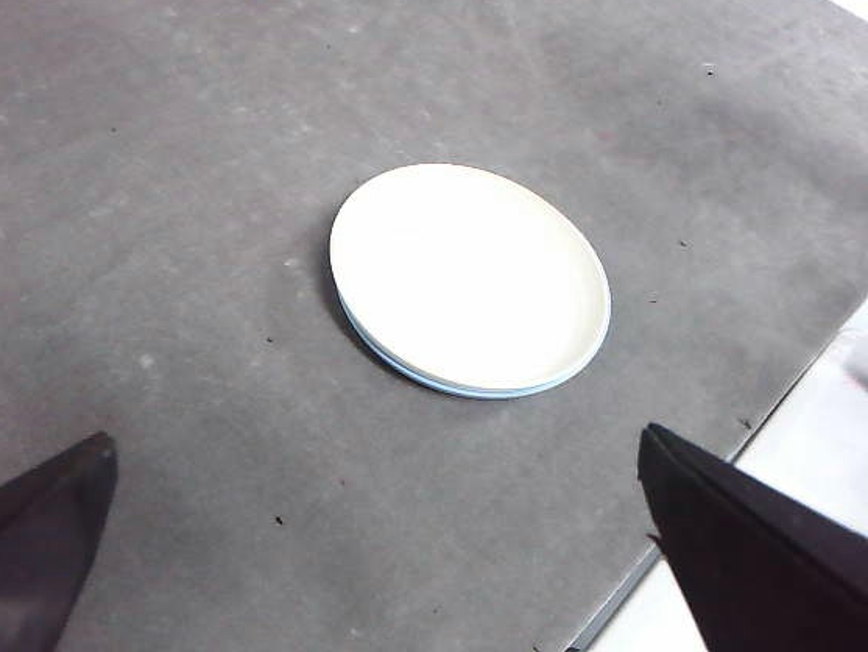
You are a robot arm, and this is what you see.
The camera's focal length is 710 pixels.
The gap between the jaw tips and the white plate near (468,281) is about 40.7 centimetres.
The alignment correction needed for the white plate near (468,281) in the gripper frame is 6.4 centimetres to the right and 11.5 centimetres down.
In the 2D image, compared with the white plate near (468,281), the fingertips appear lower.
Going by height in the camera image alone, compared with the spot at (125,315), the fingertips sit lower.
